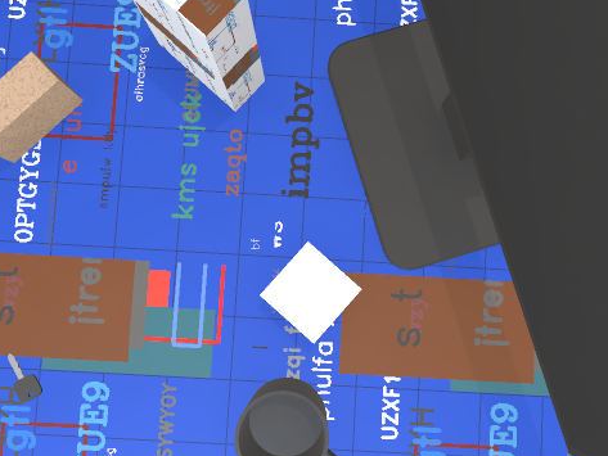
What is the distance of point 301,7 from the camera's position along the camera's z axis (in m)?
0.637

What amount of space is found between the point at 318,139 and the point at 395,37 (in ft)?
0.386

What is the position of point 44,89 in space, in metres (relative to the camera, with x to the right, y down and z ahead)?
(-0.215, -0.115, 0.568)

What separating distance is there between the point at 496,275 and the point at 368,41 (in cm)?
24.5

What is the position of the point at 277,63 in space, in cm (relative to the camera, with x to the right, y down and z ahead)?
(-2.5, -15.3, 63.1)

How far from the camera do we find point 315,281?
0.550 m

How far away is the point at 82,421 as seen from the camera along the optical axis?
59.8 centimetres

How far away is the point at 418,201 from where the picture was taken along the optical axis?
60.5 cm

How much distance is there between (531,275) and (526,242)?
27 millimetres

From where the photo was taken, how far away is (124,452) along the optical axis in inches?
23.40

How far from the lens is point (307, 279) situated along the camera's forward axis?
0.550m

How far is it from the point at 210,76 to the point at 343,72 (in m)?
0.127

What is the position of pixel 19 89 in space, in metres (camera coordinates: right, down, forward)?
(-0.234, -0.115, 0.568)

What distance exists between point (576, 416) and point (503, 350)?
13.5 centimetres

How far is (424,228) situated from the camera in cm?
60.3

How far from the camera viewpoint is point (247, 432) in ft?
1.868

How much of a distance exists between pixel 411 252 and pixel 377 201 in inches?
2.20

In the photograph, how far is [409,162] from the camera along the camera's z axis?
1.999 ft
